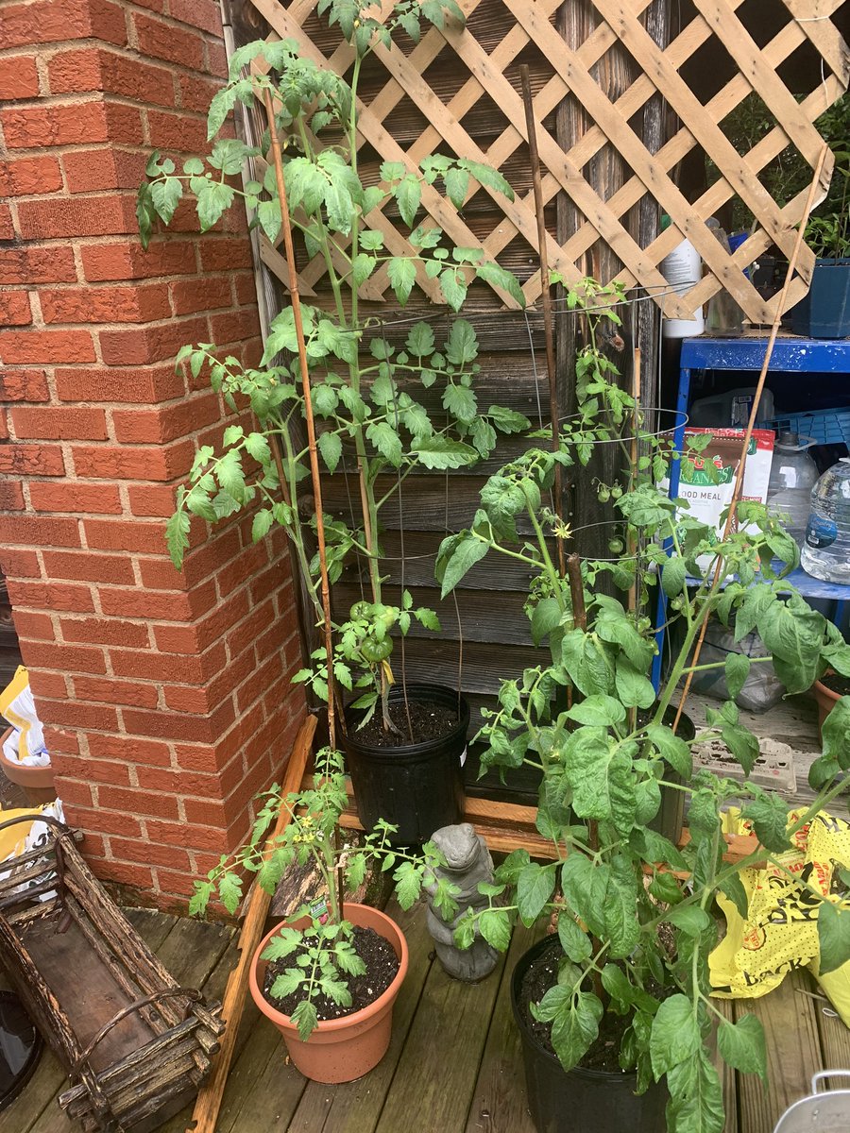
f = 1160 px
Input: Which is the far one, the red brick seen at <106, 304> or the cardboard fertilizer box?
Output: Looking at the red brick seen at <106, 304> and the cardboard fertilizer box, the one further back is the cardboard fertilizer box.
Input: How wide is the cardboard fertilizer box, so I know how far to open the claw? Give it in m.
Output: The real width of the cardboard fertilizer box is roughly 0.19 metres.
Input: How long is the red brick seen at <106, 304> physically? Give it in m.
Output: Measured end to end, the red brick seen at <106, 304> is approximately 0.20 metres.
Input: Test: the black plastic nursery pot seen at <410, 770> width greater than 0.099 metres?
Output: Yes.
